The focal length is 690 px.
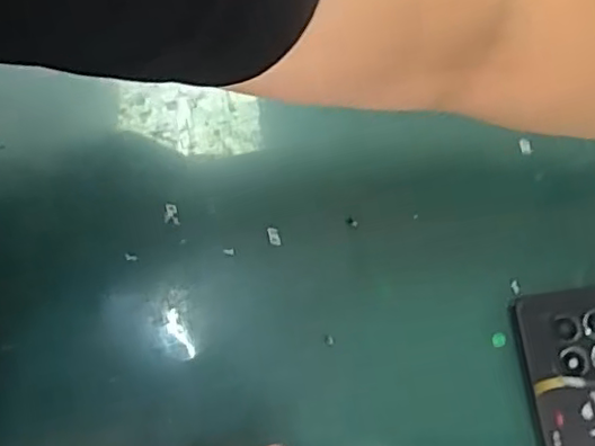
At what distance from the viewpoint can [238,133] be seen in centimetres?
44.4

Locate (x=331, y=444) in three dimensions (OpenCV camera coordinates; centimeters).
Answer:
(2.0, 13.3, 40.9)

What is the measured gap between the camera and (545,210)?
0.46 meters

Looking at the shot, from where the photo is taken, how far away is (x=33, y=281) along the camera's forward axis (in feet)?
1.36

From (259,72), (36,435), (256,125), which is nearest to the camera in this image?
(259,72)

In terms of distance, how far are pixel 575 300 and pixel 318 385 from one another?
167mm

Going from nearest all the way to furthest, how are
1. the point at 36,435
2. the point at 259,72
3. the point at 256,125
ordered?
the point at 259,72 < the point at 36,435 < the point at 256,125

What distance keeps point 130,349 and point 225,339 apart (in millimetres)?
58

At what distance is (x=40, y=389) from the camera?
40.0 cm

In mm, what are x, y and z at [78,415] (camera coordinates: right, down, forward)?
(-130, 114, 399)

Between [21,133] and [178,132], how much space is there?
0.10 m

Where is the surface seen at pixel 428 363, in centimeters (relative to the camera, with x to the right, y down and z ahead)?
(8.1, 8.7, 42.6)

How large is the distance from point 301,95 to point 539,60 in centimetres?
10.4

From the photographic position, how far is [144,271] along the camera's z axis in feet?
1.38

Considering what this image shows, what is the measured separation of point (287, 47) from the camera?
0.23 meters

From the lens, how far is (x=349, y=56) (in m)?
0.25

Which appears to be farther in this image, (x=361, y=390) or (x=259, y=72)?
(x=361, y=390)

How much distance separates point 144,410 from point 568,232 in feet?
0.96

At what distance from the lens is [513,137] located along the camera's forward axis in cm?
45.8

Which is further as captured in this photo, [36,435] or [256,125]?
[256,125]

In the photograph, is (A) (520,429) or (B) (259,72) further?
(A) (520,429)

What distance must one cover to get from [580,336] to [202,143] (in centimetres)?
26.3

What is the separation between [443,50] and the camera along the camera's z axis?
272mm
